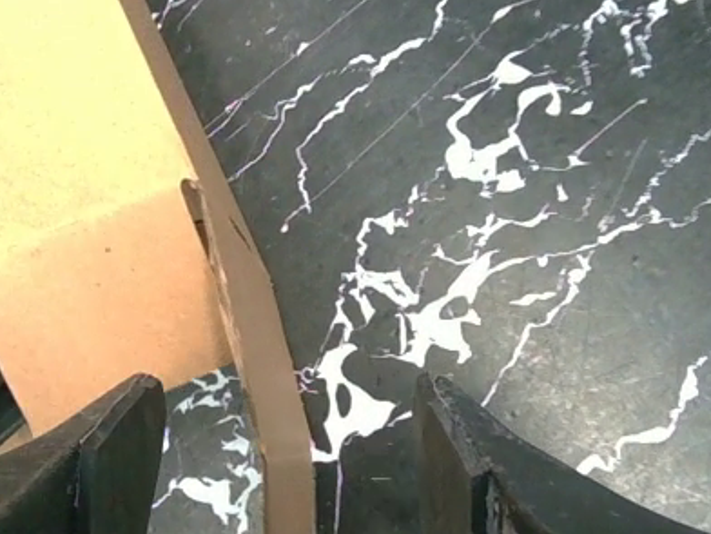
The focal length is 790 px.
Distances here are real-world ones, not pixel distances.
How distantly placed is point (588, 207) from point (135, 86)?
0.137m

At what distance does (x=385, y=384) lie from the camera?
234 mm

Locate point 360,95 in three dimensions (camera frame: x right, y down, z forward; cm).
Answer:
(0.1, -5.4, 25.0)

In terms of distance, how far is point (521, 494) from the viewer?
0.281 ft

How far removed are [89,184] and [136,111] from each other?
0.058ft

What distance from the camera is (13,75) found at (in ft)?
0.517

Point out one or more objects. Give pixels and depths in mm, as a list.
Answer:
- box (44, 129): 154 mm

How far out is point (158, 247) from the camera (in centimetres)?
15.3

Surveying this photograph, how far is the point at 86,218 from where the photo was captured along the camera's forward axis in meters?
0.148

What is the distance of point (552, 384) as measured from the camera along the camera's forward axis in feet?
0.746

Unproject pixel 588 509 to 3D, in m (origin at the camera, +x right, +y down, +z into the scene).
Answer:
(0.024, 0.025, 0.082)

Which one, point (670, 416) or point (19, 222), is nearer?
point (19, 222)

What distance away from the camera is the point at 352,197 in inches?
9.64

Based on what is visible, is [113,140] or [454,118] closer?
[113,140]

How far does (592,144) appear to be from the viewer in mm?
237

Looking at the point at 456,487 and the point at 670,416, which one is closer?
the point at 456,487

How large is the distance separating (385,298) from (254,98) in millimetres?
78
